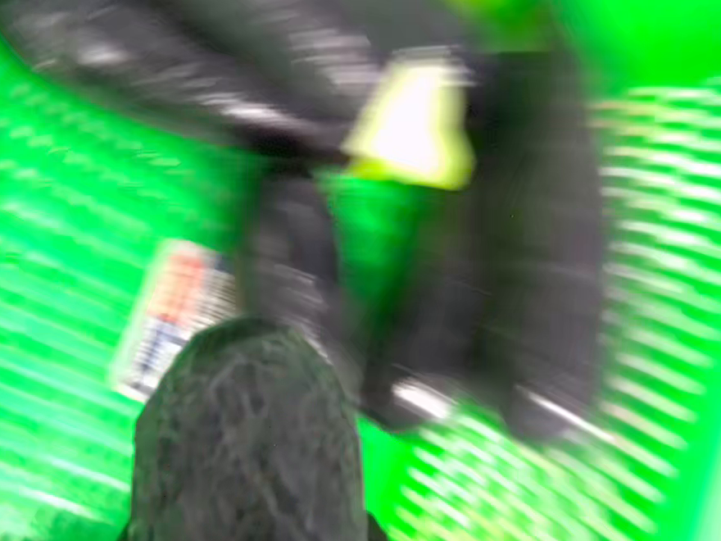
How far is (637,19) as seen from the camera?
21.2 cm

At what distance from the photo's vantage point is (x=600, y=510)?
182mm

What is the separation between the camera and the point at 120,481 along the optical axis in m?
0.191

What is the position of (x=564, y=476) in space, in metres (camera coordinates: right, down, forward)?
(0.058, 0.057, 0.188)

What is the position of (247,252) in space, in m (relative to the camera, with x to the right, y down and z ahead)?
(-0.036, -0.005, 0.170)

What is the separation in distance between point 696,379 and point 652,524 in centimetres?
3.8

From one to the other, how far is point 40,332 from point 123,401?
3.7 centimetres

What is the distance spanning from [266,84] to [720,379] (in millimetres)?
144

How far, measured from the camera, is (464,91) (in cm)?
19.2

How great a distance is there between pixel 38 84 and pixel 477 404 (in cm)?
17.3

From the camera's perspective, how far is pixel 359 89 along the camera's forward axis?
15.8cm

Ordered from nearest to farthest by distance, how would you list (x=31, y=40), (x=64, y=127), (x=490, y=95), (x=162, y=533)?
(x=162, y=533) → (x=31, y=40) → (x=64, y=127) → (x=490, y=95)

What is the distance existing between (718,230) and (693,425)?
53mm

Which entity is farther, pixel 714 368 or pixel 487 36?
pixel 487 36

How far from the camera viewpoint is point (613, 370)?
0.176 meters

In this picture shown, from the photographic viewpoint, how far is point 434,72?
182 millimetres

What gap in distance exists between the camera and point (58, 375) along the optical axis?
0.178 meters

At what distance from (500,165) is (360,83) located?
57mm

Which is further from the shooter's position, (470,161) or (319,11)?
(470,161)

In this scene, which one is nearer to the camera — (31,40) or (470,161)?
(31,40)

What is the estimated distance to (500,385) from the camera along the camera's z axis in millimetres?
172

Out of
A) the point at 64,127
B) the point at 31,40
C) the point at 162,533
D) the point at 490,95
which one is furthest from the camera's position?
the point at 490,95

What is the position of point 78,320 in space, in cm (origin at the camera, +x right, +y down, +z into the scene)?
(-9.9, 1.7, 17.9)
